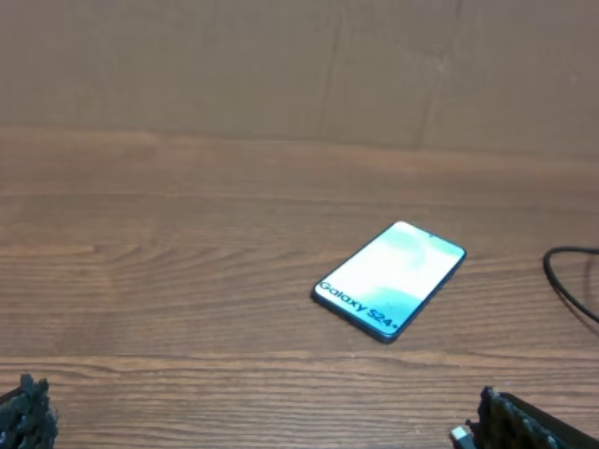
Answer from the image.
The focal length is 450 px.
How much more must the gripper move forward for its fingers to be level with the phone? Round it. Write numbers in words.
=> twenty-five centimetres
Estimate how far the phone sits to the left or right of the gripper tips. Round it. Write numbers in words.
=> right: nine centimetres
